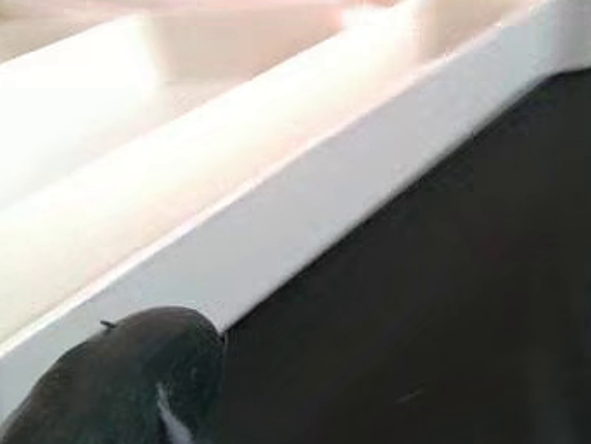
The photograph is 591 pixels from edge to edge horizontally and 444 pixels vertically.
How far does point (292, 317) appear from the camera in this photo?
0.617 ft

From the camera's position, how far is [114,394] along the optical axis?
7.4 cm

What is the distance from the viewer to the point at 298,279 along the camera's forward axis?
20.2cm

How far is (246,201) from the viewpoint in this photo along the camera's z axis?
0.17m

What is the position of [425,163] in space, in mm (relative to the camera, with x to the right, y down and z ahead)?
(46, -21, 247)

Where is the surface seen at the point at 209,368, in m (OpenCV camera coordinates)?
(-0.011, 0.020, 0.093)

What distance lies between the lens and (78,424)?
69 millimetres

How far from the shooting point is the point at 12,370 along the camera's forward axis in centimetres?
12.3

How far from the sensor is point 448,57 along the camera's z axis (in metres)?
0.24

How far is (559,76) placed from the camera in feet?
1.02

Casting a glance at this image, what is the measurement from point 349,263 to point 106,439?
5.65 inches

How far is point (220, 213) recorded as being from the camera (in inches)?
6.19

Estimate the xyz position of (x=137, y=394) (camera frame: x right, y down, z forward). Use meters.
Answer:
(-0.017, 0.019, 0.076)
